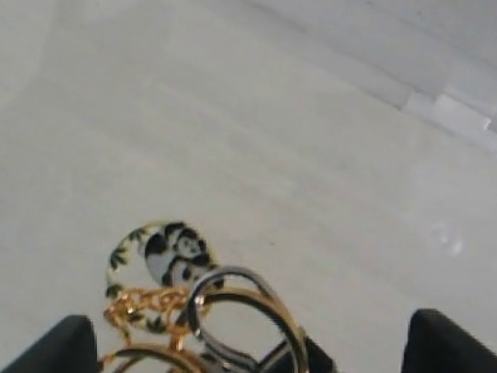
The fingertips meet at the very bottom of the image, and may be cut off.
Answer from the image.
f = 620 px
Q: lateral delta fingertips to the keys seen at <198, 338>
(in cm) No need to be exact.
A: left by 1cm
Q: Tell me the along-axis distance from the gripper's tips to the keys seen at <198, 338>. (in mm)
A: 9mm
